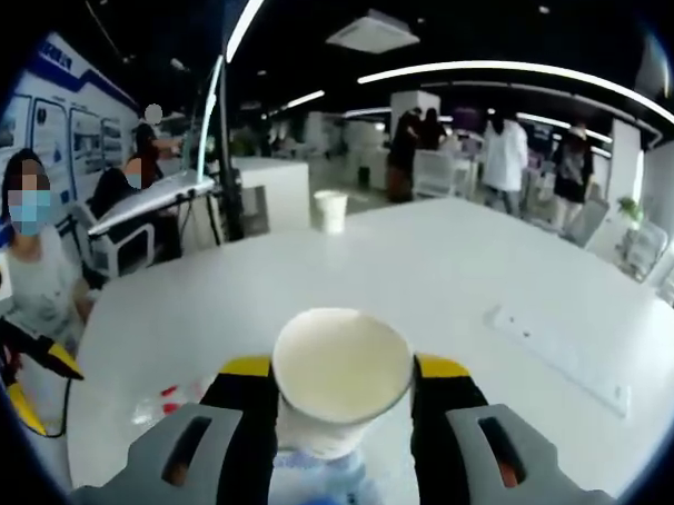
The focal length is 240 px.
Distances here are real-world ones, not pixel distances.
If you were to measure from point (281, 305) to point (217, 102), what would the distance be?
0.489 m

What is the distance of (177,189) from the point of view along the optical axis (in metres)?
0.336

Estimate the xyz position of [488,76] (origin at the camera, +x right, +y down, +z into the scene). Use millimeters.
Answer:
(2829, -3325, 2771)

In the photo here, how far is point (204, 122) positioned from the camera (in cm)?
31.3

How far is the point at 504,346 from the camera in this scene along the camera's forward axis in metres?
0.218

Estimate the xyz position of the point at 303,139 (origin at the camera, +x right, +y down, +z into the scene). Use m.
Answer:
(-0.659, -2.169, 4.130)

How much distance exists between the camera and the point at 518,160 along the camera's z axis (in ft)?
4.482

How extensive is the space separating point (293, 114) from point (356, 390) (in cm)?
470.5

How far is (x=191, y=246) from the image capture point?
1.434 metres

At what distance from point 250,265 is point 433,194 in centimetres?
245.1

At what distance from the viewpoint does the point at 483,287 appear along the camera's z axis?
0.330 metres

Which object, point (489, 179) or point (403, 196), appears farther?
point (403, 196)

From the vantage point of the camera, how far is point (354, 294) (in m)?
0.330

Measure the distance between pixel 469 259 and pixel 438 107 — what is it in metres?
4.068

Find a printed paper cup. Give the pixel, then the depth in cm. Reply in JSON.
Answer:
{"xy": [342, 376], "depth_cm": 8.4}

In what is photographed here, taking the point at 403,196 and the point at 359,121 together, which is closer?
the point at 403,196

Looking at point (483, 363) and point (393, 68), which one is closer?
point (483, 363)

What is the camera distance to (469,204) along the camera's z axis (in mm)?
793
